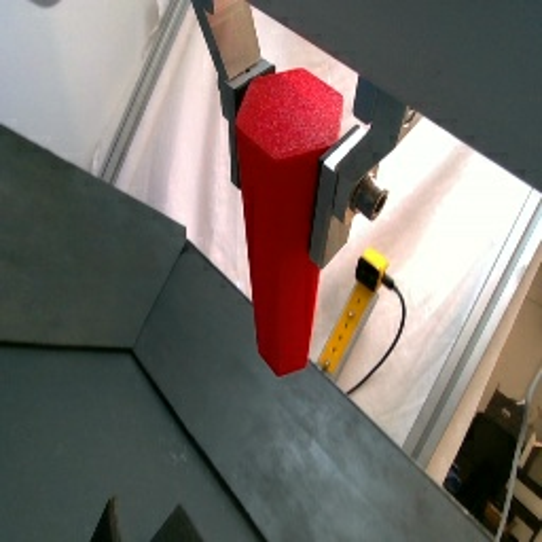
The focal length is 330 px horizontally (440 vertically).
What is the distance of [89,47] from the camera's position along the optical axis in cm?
87.9

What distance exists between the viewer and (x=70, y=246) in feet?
1.56

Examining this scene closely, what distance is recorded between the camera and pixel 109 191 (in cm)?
54.8

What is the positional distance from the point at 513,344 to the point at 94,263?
199.51 inches

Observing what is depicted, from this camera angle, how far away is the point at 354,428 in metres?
0.49

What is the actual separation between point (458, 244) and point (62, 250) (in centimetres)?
63.7

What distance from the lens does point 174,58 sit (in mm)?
948

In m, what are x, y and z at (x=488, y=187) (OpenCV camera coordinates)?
(0.394, -0.114, 0.579)

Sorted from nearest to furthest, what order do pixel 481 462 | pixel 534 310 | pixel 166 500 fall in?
pixel 166 500 < pixel 481 462 < pixel 534 310

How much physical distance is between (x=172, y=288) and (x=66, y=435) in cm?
29.8

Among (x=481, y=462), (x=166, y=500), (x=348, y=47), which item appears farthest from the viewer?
(x=481, y=462)

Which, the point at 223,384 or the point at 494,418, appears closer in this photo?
the point at 223,384

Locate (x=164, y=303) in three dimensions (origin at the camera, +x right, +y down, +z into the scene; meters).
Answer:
(-0.183, 0.042, 0.604)

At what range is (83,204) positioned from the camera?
0.50 meters

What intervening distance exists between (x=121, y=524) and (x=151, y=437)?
11.9cm

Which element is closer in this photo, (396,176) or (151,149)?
(396,176)

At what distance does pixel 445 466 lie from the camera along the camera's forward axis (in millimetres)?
526

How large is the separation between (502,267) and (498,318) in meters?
0.07

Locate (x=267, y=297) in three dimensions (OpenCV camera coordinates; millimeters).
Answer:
(2, 9, 174)

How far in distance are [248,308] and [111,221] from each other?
0.846 feet

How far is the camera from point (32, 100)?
2.704 feet

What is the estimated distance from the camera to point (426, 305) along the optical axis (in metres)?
0.58

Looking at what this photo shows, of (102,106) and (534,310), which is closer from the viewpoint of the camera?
(102,106)
